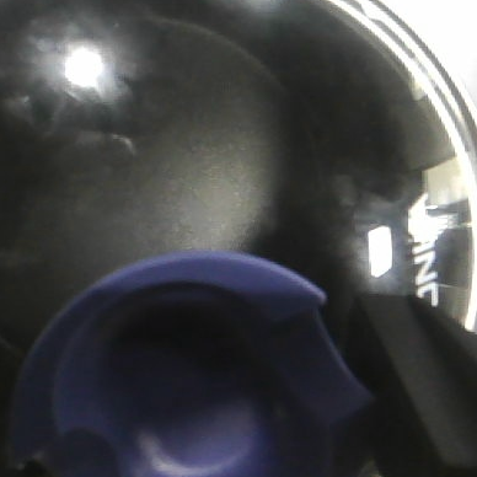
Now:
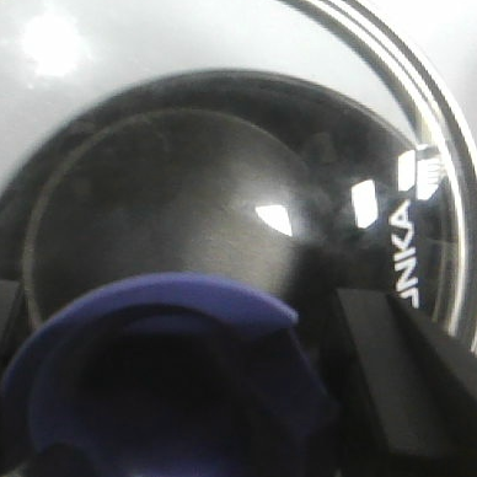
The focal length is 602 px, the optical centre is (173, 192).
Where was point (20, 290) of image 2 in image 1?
on the gripper
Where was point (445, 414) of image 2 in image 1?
on the gripper
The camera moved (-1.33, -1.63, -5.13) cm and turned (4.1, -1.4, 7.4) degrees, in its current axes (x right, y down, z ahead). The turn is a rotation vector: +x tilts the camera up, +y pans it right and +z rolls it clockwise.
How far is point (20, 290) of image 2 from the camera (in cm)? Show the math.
In image 1: it moves with the camera, so can't triangulate
Depth by eye ≈ 10.5 cm
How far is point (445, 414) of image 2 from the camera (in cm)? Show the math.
In image 1: it moves with the camera, so can't triangulate
Depth by eye ≈ 8.1 cm
